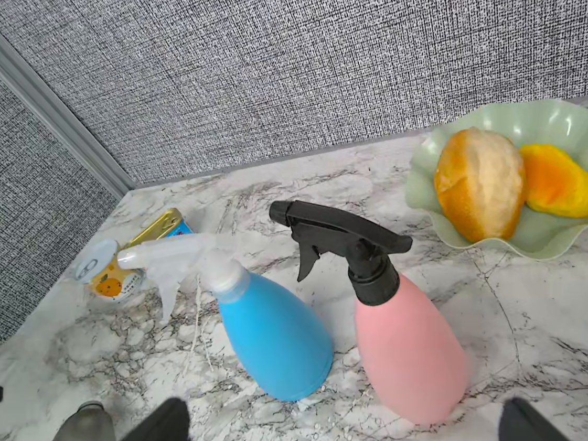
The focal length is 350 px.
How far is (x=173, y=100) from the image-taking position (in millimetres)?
700

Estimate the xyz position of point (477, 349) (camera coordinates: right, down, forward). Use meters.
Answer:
(0.173, 0.113, 0.306)

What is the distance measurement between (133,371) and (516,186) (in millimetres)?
512

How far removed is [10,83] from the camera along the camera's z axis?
2.479 feet

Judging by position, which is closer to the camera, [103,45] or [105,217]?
[103,45]

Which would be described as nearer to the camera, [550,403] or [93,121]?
[550,403]

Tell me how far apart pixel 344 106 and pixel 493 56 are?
0.769 ft

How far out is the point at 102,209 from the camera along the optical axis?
2.940 ft

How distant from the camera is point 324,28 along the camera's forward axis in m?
0.52

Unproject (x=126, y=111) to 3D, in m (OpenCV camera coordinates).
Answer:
(-0.320, -0.201, 0.755)

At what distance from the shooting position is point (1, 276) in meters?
0.72

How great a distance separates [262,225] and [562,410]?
0.45 meters

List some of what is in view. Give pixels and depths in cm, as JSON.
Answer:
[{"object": "pink plastic bottle", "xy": [406, 346], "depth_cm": 24.1}]

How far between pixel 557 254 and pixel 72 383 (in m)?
0.61

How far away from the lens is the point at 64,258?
31.93 inches

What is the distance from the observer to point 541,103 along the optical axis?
1.258 ft

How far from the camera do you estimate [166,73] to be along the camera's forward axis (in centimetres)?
66.4

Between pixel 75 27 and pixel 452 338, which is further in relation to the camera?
pixel 75 27
